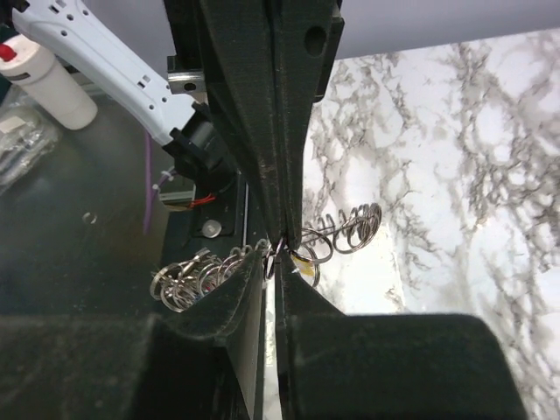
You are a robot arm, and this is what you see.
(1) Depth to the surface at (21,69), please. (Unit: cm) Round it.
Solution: approx. 55 centimeters
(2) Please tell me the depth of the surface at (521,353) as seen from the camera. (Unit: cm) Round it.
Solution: approx. 3 centimeters
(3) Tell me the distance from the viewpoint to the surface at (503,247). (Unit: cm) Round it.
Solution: approx. 44 centimeters
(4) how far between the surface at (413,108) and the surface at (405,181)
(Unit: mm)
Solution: approx. 143 millimeters
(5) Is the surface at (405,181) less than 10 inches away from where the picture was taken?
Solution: no
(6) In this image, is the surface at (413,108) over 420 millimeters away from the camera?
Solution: yes
